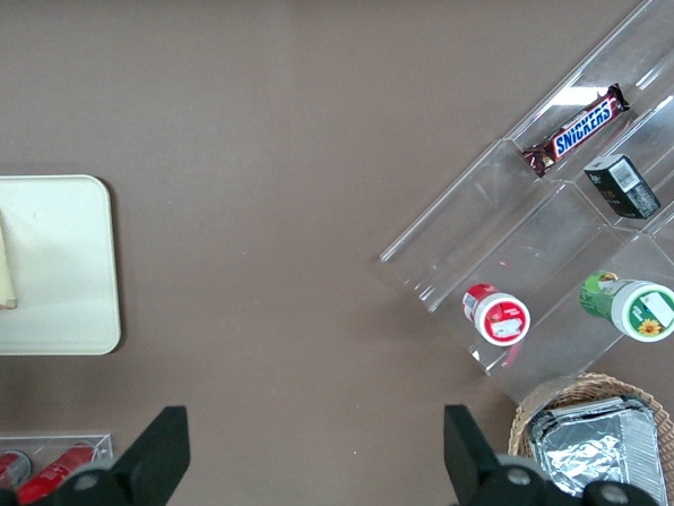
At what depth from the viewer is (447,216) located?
592 millimetres

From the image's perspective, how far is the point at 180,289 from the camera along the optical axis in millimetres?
629

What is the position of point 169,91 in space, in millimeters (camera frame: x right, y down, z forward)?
(-219, -211, 595)

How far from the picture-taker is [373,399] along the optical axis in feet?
2.079

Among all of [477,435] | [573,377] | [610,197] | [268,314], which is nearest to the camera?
[477,435]

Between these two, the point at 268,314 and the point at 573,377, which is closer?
the point at 573,377

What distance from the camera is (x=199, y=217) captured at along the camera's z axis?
614 mm

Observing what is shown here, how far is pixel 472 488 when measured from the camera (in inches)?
4.30

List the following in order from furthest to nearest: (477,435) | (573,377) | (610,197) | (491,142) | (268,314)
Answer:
(268,314)
(491,142)
(573,377)
(610,197)
(477,435)

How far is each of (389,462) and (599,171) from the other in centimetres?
47.1

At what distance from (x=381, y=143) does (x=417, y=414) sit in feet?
1.250

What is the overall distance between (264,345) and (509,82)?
18.78 inches

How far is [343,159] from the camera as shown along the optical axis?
593 mm

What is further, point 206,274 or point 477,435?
point 206,274

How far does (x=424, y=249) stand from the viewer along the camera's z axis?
60.1 centimetres

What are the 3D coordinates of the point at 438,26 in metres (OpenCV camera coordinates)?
(0.127, -0.284, 0.564)

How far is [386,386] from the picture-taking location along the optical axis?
2.068 feet

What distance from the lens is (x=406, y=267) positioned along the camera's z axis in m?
0.606

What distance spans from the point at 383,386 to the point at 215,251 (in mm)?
301

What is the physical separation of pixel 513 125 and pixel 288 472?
1.885 feet

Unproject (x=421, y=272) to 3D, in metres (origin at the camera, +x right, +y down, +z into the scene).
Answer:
(0.114, 0.026, 0.605)

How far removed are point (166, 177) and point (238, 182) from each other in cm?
9.6

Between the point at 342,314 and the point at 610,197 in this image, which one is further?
the point at 342,314
